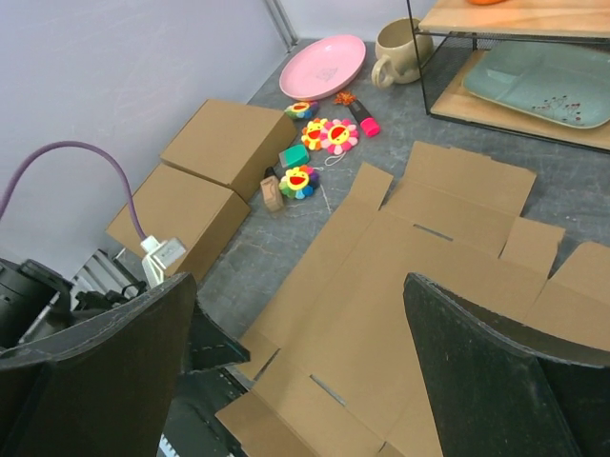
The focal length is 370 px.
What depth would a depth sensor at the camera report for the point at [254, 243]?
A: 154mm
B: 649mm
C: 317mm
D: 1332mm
B
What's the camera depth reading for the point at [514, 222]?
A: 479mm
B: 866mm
A
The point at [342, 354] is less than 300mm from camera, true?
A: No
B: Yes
A
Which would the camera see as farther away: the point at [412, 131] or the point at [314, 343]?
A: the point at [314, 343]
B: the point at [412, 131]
B
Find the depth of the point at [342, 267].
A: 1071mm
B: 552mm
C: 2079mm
B
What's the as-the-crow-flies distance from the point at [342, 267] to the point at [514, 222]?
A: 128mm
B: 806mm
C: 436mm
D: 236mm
D
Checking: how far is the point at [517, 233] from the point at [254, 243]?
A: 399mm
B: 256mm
A
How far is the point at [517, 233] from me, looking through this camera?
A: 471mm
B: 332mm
A
